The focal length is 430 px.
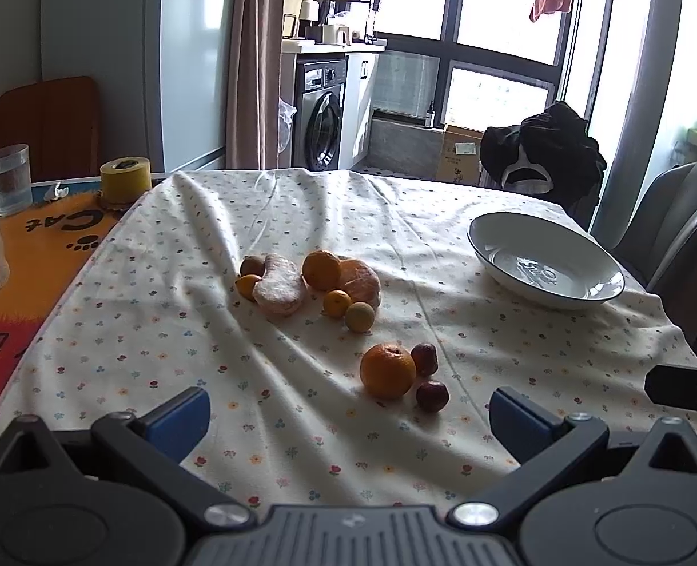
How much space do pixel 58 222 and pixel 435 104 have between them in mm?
2770

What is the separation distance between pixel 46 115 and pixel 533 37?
2804 millimetres

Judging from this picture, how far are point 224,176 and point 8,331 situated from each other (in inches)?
16.89

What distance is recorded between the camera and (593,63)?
5.411 feet

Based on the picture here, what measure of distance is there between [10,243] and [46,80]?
927mm

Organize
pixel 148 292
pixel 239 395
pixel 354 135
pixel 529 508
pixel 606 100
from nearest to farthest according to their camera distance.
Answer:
1. pixel 529 508
2. pixel 239 395
3. pixel 148 292
4. pixel 606 100
5. pixel 354 135

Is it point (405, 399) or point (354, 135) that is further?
point (354, 135)

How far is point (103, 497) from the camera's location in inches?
2.22

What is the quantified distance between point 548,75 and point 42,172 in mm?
2876

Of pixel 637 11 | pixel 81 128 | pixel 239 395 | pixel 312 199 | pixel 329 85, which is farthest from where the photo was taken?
pixel 329 85

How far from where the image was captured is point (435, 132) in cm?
274.6

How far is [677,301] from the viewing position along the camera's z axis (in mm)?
1019

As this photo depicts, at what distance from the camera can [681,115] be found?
3.439 ft

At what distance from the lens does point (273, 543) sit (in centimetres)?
5.3

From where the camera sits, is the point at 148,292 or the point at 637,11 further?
the point at 637,11

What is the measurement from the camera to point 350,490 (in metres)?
0.241

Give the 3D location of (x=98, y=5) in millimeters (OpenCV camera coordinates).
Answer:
(-685, -762, 827)

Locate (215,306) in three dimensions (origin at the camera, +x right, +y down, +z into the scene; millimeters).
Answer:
(-121, 21, 374)

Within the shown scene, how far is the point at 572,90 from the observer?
215.8 centimetres

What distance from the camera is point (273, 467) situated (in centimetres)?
25.1

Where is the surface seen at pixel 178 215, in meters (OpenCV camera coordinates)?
(-0.223, -0.089, 0.524)

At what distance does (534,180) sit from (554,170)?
0.080 m
